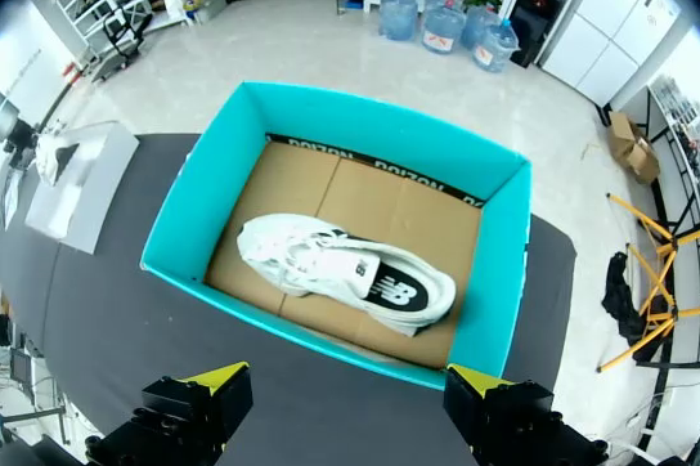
Operator: Would you say the sneaker is wider than 3.3 cm?
[A] No
[B] Yes
Robot: [B] Yes
Operator: Toward the sneaker: must the printed label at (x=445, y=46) shift left or right in the frame?
[A] right
[B] left
Robot: [B] left
Operator: Does the shoebox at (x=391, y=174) need to move down or up in the image so that it reaches the printed label?
[A] up
[B] down
Robot: [A] up
